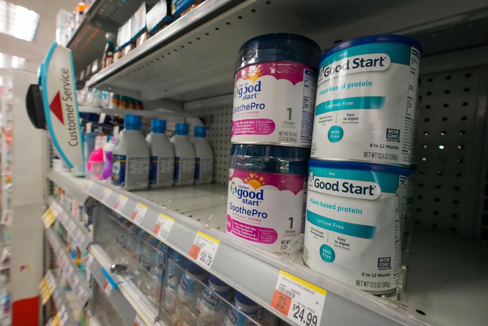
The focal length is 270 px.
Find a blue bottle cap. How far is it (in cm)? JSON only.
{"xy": [279, 50], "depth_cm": 32.9}
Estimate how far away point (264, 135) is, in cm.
33.2
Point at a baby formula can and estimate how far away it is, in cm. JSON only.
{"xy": [367, 101], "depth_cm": 26.2}
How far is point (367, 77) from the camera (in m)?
0.26
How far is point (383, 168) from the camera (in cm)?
25.9
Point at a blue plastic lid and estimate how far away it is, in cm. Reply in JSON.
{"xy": [374, 41], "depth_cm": 26.4}
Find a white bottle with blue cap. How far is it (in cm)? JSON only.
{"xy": [131, 157], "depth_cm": 73.7}
